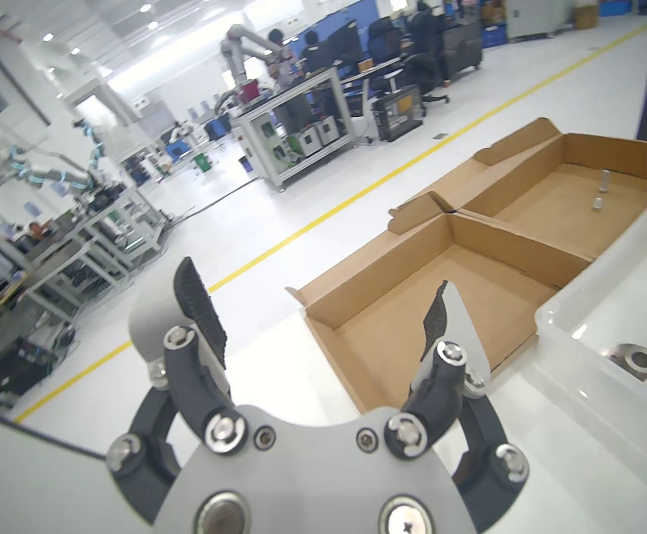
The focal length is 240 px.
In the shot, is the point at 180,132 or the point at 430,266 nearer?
the point at 430,266

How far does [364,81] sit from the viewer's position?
2663 millimetres

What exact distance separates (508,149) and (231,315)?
68.11 inches

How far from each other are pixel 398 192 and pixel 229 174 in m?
3.811

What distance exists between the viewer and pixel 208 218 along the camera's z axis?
3505 millimetres

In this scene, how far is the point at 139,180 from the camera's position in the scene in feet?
19.481

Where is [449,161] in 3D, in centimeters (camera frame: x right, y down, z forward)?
(114.4, -93.2, 202.4)

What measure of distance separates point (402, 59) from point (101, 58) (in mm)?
6352

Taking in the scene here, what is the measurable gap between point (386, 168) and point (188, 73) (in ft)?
18.237

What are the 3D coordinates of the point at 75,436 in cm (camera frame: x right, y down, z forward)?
(-166.5, 114.7, 150.1)

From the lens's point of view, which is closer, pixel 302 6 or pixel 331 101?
pixel 331 101

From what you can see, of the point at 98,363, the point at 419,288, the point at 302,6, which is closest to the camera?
the point at 419,288

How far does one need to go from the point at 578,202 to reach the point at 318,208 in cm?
206.9

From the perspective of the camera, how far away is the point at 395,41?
9.853 ft

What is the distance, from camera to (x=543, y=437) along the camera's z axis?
0.224 meters

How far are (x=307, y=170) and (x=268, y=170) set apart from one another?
0.551m

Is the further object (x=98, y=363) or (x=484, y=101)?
(x=484, y=101)

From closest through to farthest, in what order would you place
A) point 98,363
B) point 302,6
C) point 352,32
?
point 98,363
point 352,32
point 302,6

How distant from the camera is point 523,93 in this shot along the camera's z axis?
7.847 ft

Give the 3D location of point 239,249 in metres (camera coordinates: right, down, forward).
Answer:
(-0.770, -0.210, 2.431)

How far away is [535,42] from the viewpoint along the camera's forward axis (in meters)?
3.515

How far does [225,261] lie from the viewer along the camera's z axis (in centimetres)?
237.1

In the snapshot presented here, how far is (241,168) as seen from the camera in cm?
461.5
